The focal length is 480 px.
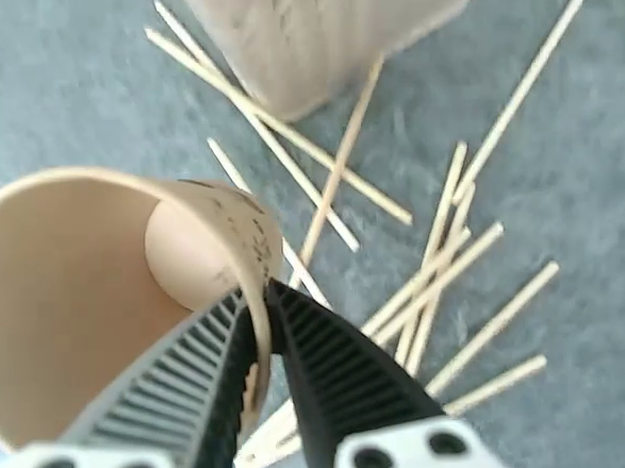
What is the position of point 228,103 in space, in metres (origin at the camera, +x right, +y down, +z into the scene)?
(-0.048, -0.074, 0.272)

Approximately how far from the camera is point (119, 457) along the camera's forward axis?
0.074 m

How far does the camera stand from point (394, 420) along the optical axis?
86 mm

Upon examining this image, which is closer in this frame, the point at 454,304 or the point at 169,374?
the point at 169,374

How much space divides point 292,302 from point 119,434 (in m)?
0.053

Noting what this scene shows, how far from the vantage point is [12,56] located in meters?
0.278

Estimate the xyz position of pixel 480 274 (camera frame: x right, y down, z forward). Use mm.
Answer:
(93, 23, 270)

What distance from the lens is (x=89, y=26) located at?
27.5cm

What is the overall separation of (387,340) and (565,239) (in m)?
0.111

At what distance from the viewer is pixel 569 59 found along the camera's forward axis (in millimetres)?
259

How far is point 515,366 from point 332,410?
8.61 inches

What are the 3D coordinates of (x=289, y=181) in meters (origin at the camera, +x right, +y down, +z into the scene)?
(-0.013, -0.030, 0.272)

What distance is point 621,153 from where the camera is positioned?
263mm

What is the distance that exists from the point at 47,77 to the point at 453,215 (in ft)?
0.800

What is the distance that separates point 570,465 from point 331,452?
0.851ft

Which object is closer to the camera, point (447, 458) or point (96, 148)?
point (447, 458)

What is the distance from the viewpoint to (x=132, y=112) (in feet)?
0.907

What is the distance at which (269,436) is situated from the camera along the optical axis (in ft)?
0.915

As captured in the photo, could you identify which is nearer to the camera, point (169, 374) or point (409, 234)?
point (169, 374)

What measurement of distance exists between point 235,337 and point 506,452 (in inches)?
9.21

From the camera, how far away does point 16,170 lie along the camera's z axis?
0.929 ft
